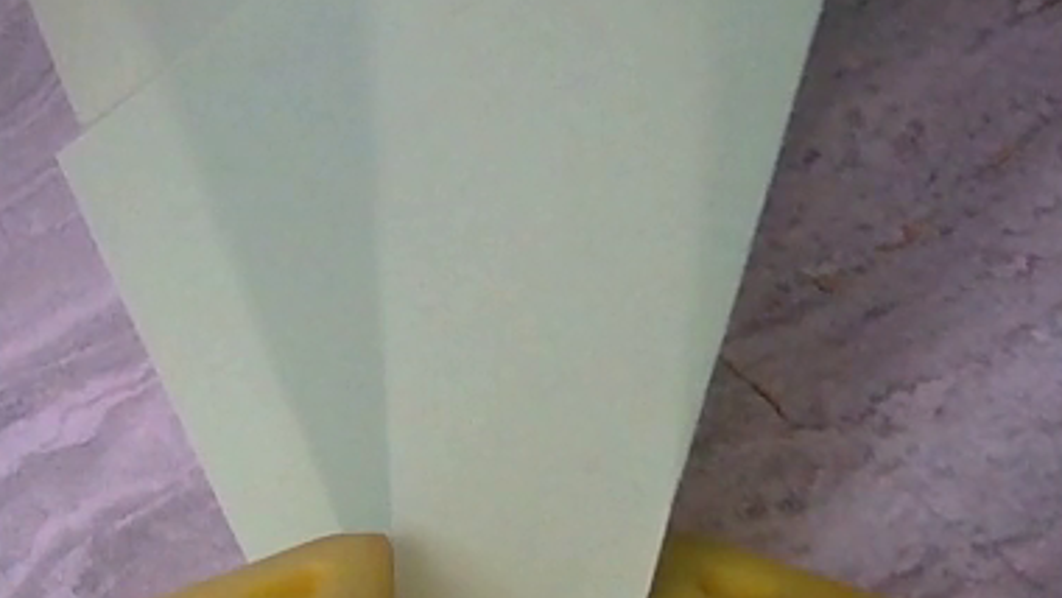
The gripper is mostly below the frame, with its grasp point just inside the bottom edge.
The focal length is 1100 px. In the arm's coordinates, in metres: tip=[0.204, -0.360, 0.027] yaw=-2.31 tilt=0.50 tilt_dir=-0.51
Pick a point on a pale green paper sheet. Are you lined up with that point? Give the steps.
Pale green paper sheet: at (420, 222)
Spot straight below the gripper: (501, 593)
Gap right in the image ≈ -0.007 m
Gap up in the image ≈ 0.031 m
Image right, in the arm's axes = (cos(yaw), sin(yaw)) = (cos(-2.31), sin(-2.31)) = (-0.674, -0.739)
Image up, in the arm's axes = (-sin(yaw), cos(yaw)) = (0.739, -0.674)
Move = gap right × image right + gap up × image up = -0.007 × (-0.674, -0.739) + 0.031 × (0.739, -0.674) = (0.028, -0.016) m
Target = tip + move = (0.204, -0.360) + (0.028, -0.016) = (0.232, -0.376) m
Length of the move = √(0.028² + (-0.016)²) = 0.032 m
Lined up (within 0.02 m)? 0.032 ≥ 0.02, so no
